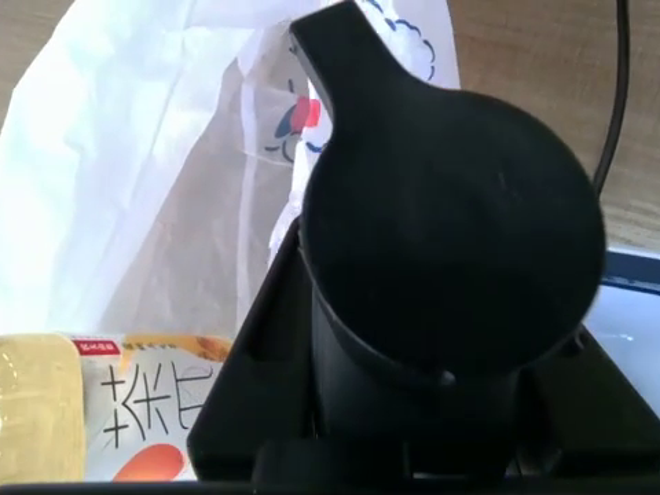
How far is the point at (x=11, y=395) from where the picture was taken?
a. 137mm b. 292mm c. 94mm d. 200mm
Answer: a
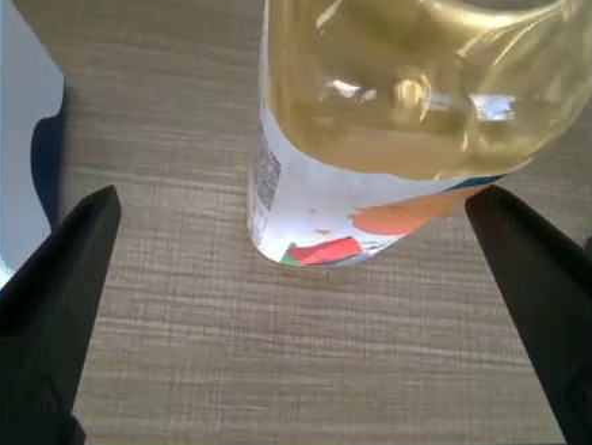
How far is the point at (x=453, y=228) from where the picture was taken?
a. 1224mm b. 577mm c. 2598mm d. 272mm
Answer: d
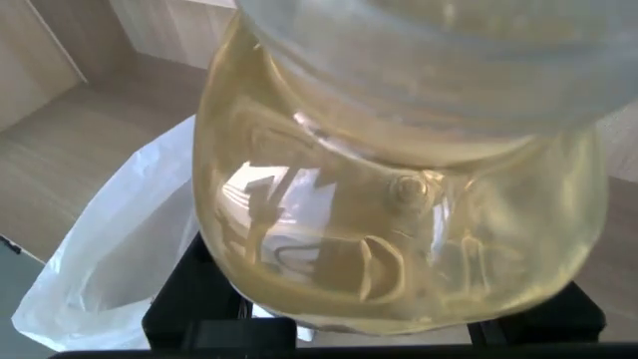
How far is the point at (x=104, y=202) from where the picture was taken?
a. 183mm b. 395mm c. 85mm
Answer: b
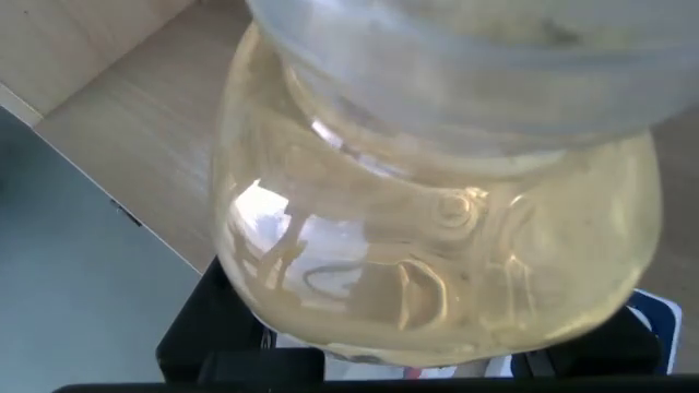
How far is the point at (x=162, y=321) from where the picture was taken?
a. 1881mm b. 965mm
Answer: b
